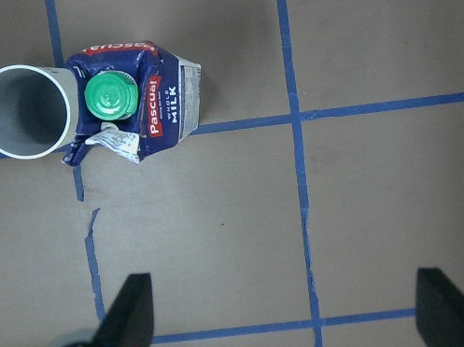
Q: In gripper terms, how much left/right and up/down until the tool tip points at the milk? Answer in a sentence.
A: Translate 3.9 inches left and 2.2 inches up.
Q: Teleop check — nudging the hand 5 inches forward, would it still be short of the cup? True or false?
A: true
Q: How far is the milk beyond where the jaws currently end, along the gripper axis? Tell me briefly.
A: 7.1 inches ahead.
Q: Where does the cup sit laterally compared with the fingertips? Answer in a sentence.
A: I'd say 9.7 inches left.
